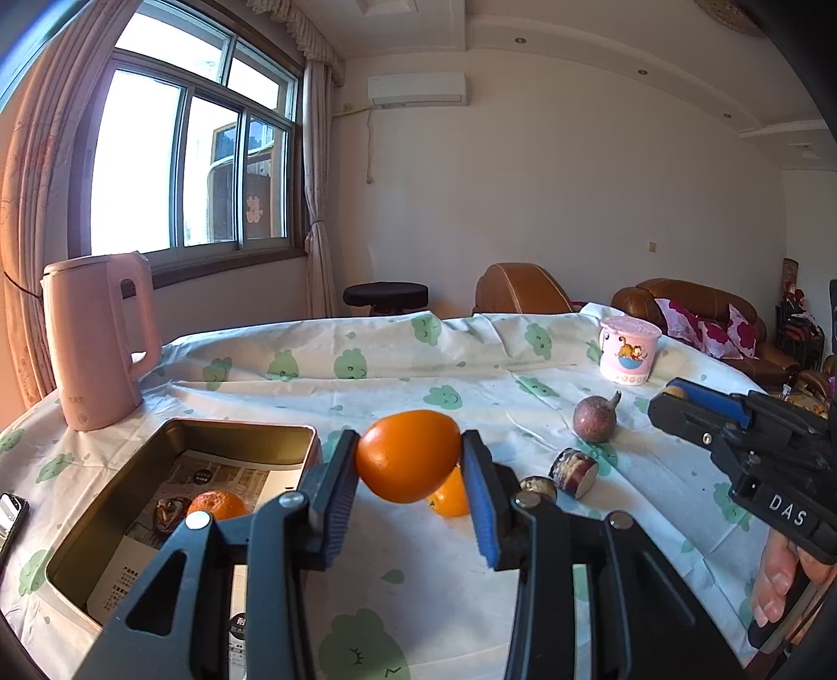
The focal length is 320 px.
Q: If the two objects switched spots, which would shift left in the camera's view, the small brown round fruit at (594, 416) or the orange at (405, 456)?
A: The small brown round fruit
Q: In a camera coordinate system whose z axis points into the scene, would the orange at (405, 456) sit at a higher z than the small brown round fruit at (594, 416)?
A: No
Q: Were the photo reflected across its horizontal midline, where would the small brown round fruit at (594, 416) end up, right or left?
A: Right
